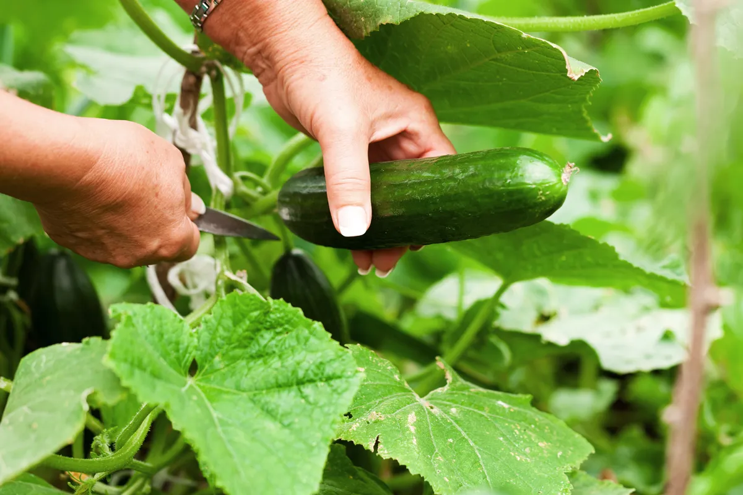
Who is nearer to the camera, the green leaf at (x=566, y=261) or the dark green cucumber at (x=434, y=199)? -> Closer: the dark green cucumber
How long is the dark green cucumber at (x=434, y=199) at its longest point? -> around 15.3 cm
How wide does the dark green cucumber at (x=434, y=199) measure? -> The dark green cucumber at (x=434, y=199): about 4.4 cm.
